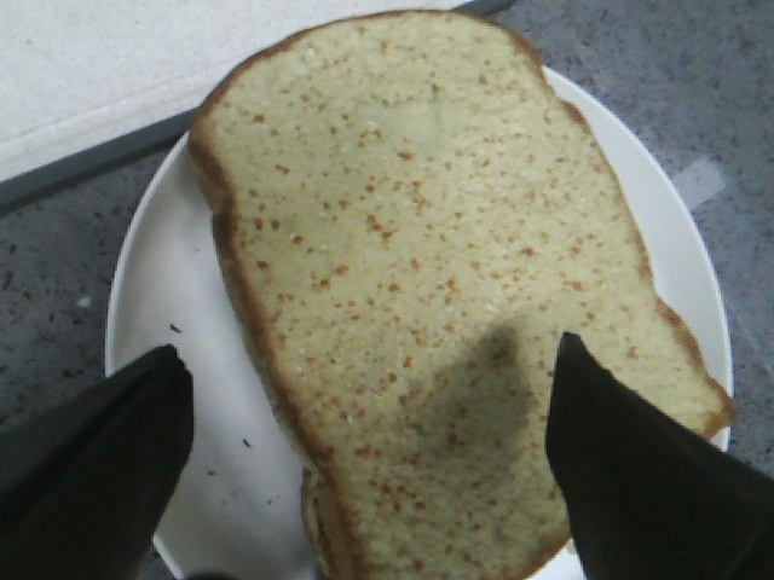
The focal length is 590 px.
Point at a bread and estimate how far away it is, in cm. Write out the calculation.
Location: (423, 218)
Endpoints: (299, 34), (559, 546)
Span in pixels = sqrt((559 - 299)**2 + (546 - 34)**2) = 574 px
Real span ~ 13.1 cm
Depth = focal length * real span / span in pixels = 590 * 13.1 / 574 = 13.5 cm
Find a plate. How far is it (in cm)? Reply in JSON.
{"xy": [232, 516], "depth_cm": 14.9}
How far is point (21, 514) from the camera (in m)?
0.06
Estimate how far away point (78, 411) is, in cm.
8.0
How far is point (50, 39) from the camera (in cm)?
15.8
